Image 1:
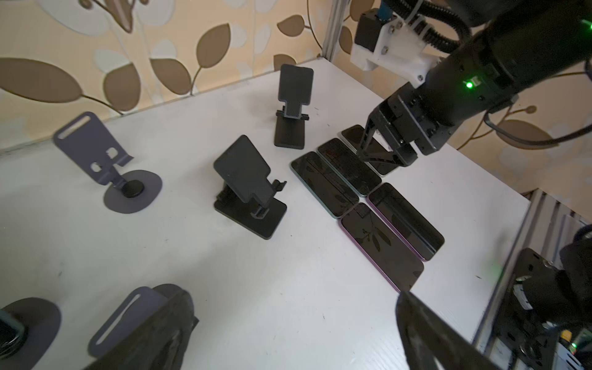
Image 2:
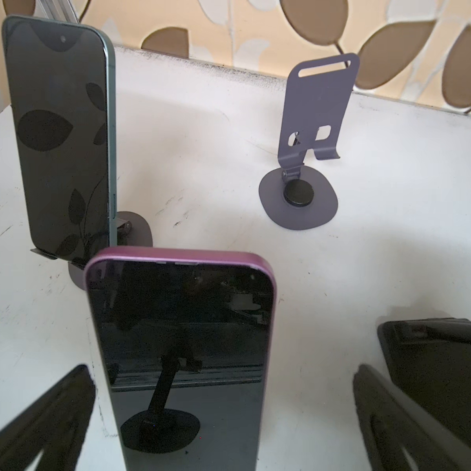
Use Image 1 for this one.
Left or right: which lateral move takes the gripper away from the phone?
Left.
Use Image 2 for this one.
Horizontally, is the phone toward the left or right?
Left.
